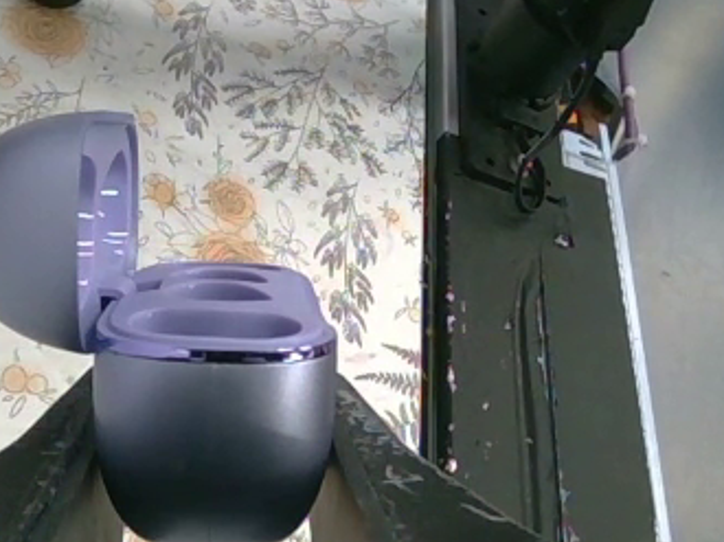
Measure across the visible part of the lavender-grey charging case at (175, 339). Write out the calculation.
True span ≈ 5.3 cm
Endpoints: (34, 121), (297, 526)
Span in the image = sqrt((297 - 34)^2 + (526 - 121)^2) = 483 px
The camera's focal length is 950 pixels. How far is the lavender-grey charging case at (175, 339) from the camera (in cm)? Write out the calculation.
Distance from the camera = focal length * true span / span in the image = 950 * 5.3 / 483 = 10.4 cm
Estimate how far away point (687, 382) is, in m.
0.548
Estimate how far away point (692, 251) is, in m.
0.612
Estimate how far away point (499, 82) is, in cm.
60.8
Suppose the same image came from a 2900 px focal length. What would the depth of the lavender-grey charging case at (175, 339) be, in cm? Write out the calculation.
Distance from the camera = focal length * true span / span in the image = 2900 * 5.3 / 483 = 31.8 cm
